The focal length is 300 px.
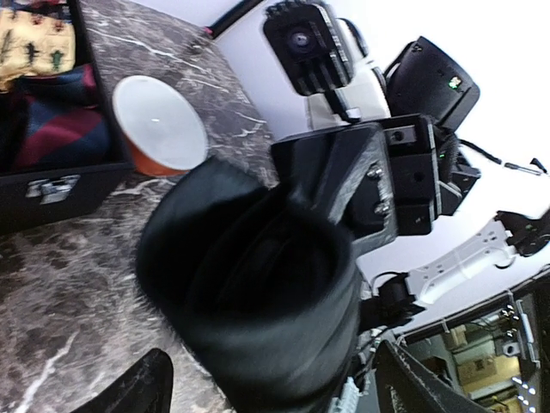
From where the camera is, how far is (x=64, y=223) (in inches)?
7.81

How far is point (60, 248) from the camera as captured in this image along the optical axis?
0.614 ft

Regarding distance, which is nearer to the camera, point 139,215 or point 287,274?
point 287,274

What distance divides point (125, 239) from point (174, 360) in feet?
0.38

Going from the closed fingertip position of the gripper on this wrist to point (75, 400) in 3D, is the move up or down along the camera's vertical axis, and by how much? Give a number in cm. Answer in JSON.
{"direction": "down", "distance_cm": 7.7}

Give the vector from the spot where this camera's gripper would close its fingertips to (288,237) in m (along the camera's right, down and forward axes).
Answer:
(0.004, -0.045, -0.003)

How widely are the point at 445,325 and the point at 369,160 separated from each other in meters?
0.76

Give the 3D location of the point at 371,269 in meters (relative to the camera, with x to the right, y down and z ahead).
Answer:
(0.269, 0.160, 0.719)

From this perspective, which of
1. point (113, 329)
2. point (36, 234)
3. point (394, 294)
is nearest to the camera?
point (36, 234)

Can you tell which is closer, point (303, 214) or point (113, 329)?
point (303, 214)

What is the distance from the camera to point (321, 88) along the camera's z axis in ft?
0.48

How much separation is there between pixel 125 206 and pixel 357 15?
663mm

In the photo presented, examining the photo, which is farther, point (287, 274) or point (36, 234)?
point (36, 234)

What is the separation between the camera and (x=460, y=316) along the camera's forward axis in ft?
2.08

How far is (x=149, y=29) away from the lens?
16.86 inches

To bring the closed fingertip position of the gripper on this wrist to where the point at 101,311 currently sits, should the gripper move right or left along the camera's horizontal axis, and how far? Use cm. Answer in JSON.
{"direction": "left", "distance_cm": 13.0}

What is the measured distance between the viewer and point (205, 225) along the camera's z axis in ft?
0.26

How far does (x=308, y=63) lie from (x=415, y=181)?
87 millimetres

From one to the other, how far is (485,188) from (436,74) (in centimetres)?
50.6

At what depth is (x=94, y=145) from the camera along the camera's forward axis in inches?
6.44

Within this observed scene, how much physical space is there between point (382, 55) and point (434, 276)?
0.49 metres

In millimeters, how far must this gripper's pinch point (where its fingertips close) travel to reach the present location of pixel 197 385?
183

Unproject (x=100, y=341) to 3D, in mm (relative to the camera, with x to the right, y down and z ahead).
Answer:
(-124, 99, 181)

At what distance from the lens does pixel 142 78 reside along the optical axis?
269 millimetres

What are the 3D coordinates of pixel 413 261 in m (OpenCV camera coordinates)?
(0.359, 0.131, 0.657)

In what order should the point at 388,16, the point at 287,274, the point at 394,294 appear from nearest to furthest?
the point at 287,274
the point at 394,294
the point at 388,16

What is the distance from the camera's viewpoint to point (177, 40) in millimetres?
494
